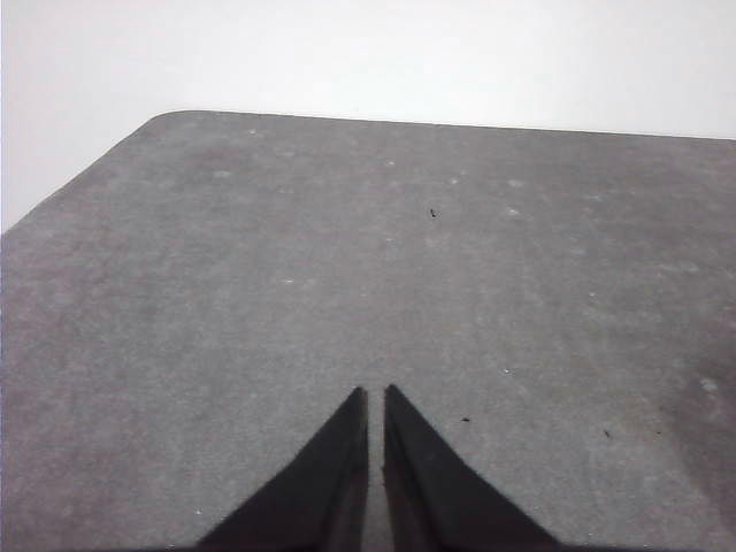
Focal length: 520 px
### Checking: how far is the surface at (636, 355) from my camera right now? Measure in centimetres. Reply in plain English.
Looking through the camera, the surface at (636, 355) is about 33 centimetres away.

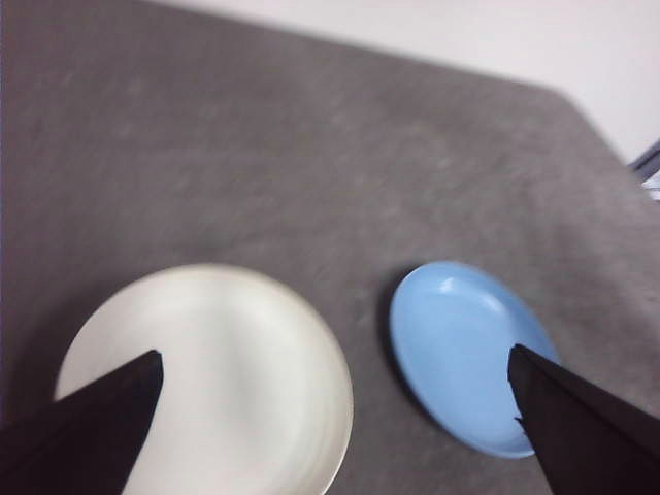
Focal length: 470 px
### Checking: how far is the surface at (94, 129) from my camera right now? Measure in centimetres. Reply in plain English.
Looking through the camera, the surface at (94, 129) is about 45 centimetres away.

